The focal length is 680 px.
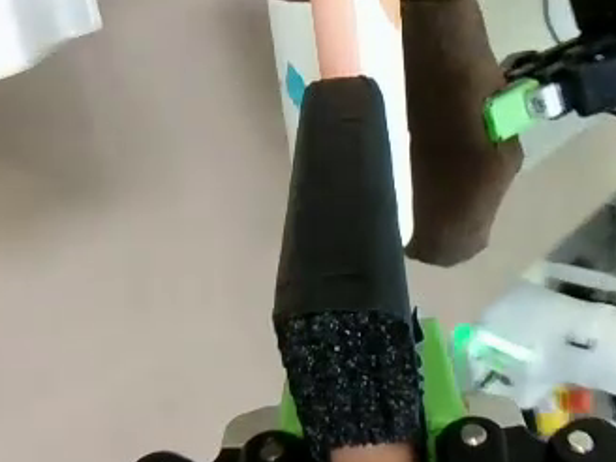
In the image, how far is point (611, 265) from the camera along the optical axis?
2.264 meters

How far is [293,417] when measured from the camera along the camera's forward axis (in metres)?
0.119

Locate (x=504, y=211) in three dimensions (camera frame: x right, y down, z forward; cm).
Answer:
(20.4, -2.0, 68.5)

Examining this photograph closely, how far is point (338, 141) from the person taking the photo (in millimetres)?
136

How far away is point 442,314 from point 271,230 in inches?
9.37

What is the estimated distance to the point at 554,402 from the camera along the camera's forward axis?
1.020 metres

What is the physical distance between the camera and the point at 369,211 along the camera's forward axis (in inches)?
4.54

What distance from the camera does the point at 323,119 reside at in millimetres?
143

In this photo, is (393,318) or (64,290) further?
(64,290)

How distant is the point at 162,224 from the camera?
1.368 ft

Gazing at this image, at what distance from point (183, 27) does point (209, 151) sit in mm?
81

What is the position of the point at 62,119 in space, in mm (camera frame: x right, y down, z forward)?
(-138, -61, 361)

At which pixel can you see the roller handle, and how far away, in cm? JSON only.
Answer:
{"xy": [346, 215], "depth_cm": 11.4}

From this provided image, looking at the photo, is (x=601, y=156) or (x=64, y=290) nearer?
(x=64, y=290)

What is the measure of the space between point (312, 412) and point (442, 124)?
25.4 centimetres

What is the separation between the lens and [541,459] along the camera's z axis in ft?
0.346

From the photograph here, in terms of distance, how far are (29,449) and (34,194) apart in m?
0.156

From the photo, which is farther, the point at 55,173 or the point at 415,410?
the point at 55,173
